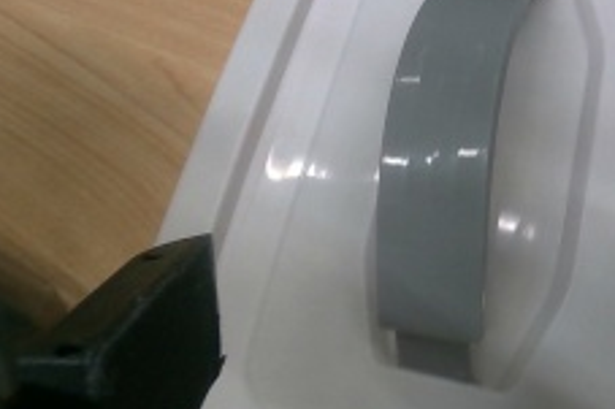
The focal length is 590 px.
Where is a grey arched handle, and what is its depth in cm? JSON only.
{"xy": [432, 218], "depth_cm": 12.3}
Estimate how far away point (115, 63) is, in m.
0.205
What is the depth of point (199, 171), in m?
0.182
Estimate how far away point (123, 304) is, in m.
0.074
